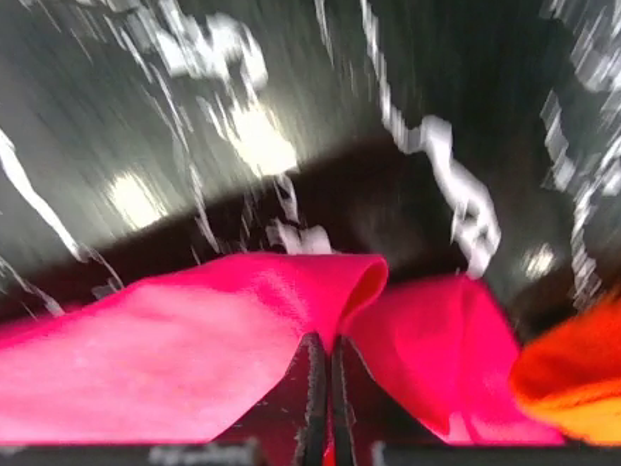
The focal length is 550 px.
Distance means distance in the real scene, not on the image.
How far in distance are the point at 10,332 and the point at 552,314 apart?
22.2 centimetres

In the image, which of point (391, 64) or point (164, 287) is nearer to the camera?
point (391, 64)

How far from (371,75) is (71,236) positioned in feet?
0.421

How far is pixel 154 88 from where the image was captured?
17.4cm

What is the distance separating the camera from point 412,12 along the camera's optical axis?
0.480 feet

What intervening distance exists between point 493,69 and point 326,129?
4.9 centimetres

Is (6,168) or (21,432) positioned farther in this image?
(21,432)

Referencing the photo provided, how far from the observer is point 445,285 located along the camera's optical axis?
0.592ft

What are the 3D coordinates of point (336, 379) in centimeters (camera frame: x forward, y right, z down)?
(10.9, 0.5, 2.9)

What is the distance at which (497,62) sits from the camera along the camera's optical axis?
5.80 inches

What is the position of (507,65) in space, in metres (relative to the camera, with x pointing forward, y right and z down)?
(0.147, 0.052, -0.044)

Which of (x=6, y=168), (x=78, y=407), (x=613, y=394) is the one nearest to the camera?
(x=613, y=394)

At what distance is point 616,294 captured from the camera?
0.168 metres

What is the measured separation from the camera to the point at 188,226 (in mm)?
197

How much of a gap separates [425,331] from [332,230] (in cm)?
4.5

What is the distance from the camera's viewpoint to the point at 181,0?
0.522 feet

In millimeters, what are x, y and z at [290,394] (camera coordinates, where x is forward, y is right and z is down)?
(99, -4, 30)

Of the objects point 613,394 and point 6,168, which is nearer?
point 613,394

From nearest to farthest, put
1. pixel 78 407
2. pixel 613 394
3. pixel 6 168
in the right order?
pixel 613 394
pixel 6 168
pixel 78 407

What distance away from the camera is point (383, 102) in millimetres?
160

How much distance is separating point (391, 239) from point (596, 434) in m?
0.087

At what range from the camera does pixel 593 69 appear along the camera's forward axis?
0.467 ft

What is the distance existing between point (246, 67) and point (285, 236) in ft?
0.185
